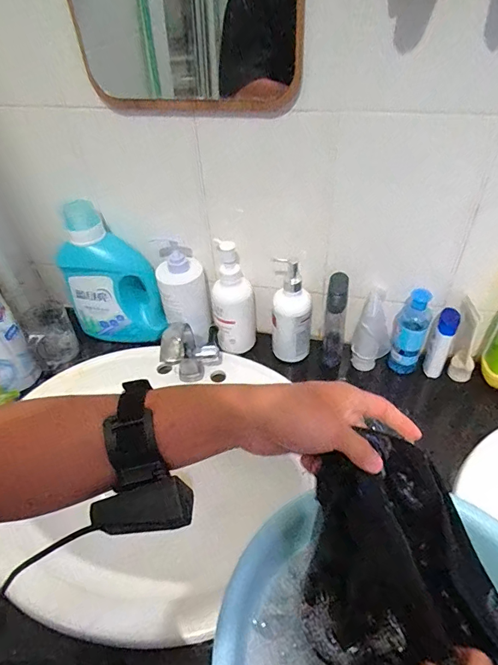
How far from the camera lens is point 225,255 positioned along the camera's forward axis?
27.49 inches

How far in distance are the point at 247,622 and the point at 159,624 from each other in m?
0.13

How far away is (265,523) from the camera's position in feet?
1.50

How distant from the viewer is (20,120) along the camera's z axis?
26.83 inches

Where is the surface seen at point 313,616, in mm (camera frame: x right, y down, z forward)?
(69, 304, 455)

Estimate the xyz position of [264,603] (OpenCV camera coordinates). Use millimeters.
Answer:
(16, 289, 454)

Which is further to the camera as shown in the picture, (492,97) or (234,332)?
(234,332)

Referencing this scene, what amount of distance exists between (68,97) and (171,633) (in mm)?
753

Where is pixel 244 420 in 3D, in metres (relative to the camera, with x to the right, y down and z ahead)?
(-0.003, 0.064, 0.309)

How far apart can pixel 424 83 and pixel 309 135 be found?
0.15 meters

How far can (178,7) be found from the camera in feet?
5.03

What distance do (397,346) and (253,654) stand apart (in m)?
0.48

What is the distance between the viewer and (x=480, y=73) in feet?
1.58

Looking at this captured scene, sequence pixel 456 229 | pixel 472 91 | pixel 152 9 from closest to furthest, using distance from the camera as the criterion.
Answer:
1. pixel 472 91
2. pixel 456 229
3. pixel 152 9

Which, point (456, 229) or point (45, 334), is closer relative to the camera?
point (456, 229)

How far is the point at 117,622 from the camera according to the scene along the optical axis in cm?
50.1

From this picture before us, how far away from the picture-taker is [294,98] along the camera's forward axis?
0.54m

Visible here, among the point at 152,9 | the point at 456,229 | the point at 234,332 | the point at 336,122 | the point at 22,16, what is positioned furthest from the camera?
the point at 152,9

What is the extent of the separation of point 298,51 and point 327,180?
17.6cm

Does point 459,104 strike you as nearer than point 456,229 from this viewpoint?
Yes

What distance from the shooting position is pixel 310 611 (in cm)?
45.8

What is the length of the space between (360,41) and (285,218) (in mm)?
256

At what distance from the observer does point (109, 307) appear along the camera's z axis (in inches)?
31.12
